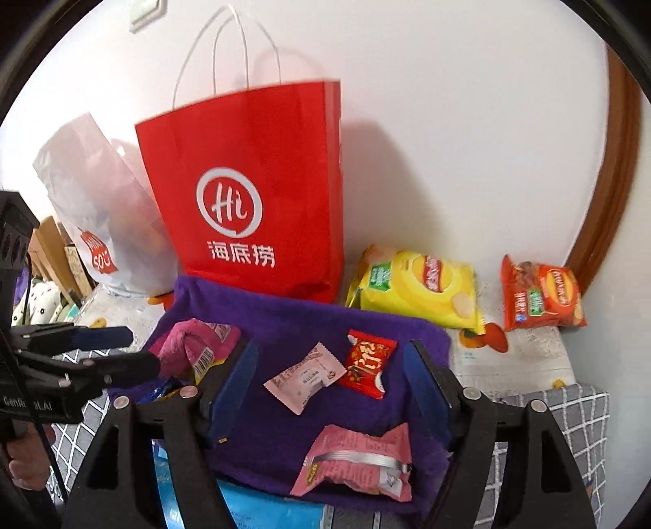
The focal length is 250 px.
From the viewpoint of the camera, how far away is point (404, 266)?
0.324 meters

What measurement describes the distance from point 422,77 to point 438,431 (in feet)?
1.133

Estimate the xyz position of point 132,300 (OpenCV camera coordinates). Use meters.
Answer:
(-0.353, 0.041, 0.344)

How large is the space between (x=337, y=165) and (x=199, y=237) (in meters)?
0.189

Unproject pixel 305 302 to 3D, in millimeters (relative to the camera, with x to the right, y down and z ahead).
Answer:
(-30, 31, 296)

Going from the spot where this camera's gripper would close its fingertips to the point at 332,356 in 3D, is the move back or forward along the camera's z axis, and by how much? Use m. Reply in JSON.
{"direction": "forward", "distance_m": 0.130}

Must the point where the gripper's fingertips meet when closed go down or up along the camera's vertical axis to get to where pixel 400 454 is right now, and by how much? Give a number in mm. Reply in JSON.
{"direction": "down", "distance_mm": 110}

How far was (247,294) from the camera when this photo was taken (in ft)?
1.009

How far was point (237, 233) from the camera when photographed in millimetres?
266

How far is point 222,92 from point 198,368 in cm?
35.1

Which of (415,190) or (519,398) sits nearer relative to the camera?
(519,398)

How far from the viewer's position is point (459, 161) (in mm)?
284

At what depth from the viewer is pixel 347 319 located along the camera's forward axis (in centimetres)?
28.7

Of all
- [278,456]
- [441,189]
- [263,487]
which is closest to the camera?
[263,487]

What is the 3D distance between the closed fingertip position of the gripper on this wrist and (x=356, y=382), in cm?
13.5

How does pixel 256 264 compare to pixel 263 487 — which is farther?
pixel 256 264

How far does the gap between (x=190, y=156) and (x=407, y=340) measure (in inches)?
12.23

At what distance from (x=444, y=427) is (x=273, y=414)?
0.205 meters

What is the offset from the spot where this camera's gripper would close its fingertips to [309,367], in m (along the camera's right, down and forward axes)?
(-0.023, 0.056, 0.118)

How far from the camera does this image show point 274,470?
0.175 m

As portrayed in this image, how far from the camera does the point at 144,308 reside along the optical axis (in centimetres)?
32.9

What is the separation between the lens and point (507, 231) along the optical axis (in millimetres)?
331

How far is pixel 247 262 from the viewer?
11.46 inches

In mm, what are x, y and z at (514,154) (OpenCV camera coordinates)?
(262, -175, 255)

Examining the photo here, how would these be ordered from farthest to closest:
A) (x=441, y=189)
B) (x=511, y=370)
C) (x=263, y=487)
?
(x=441, y=189)
(x=511, y=370)
(x=263, y=487)

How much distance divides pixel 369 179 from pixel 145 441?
35.0cm

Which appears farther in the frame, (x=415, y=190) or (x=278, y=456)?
(x=415, y=190)
